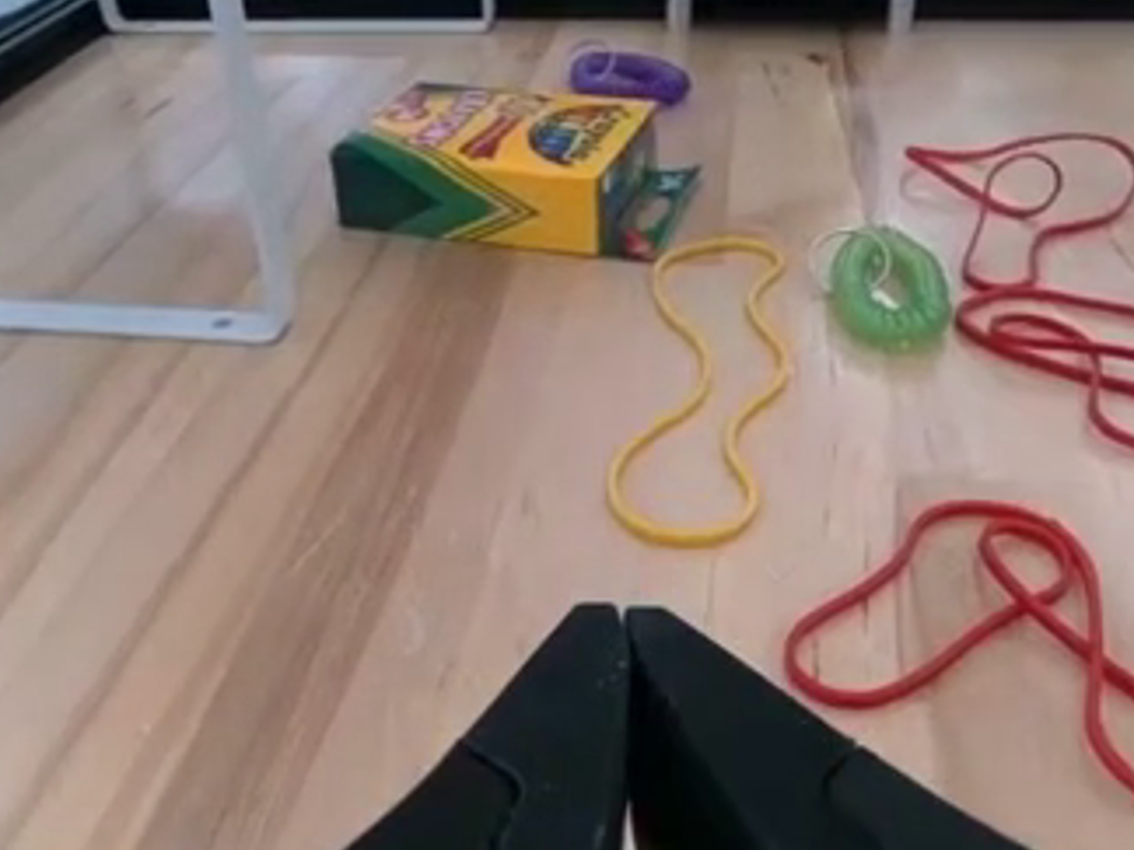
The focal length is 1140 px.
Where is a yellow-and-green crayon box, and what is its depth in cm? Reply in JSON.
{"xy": [488, 166], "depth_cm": 36.9}
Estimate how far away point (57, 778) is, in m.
0.216
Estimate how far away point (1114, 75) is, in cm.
48.5
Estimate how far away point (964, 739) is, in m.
0.211
